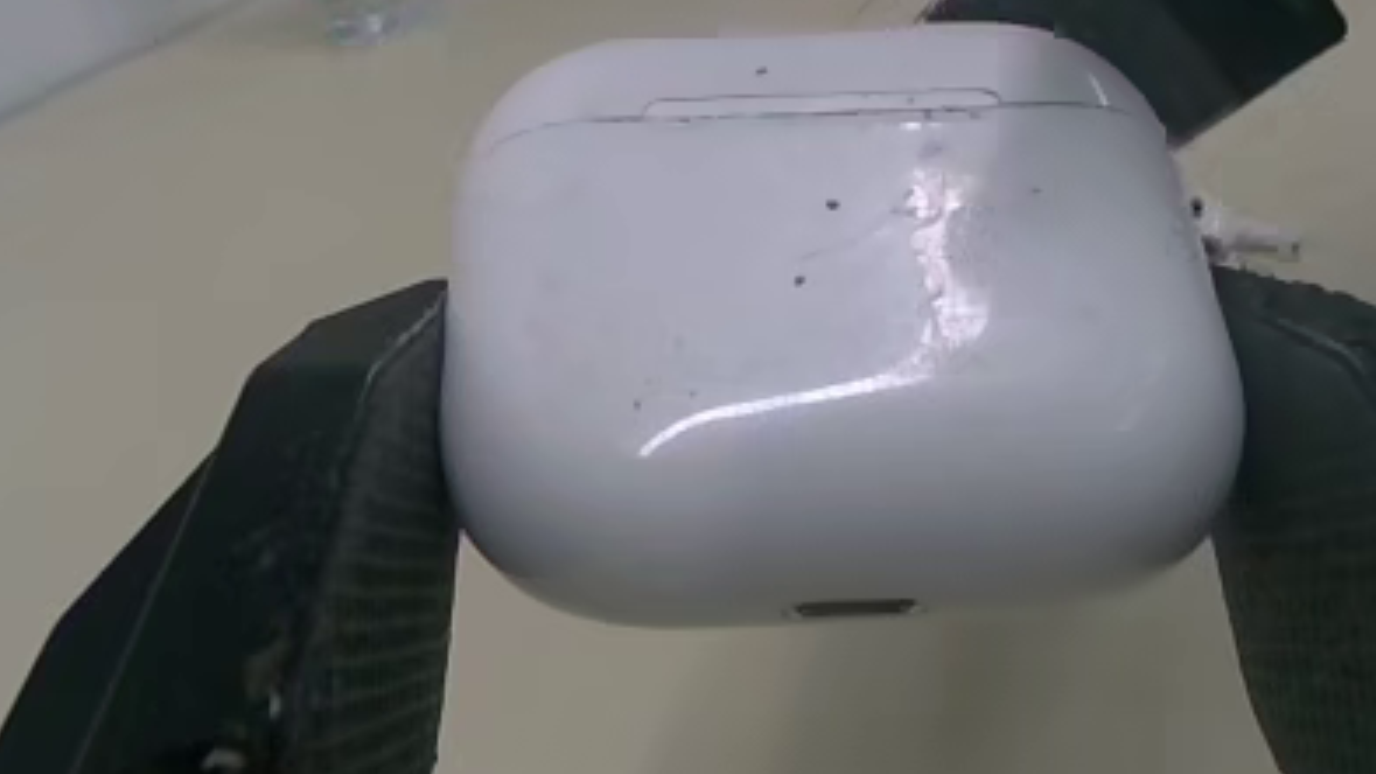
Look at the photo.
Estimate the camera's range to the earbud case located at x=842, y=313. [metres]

It's about 0.086m away.

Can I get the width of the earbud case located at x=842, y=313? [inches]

It's about 1.9in across.

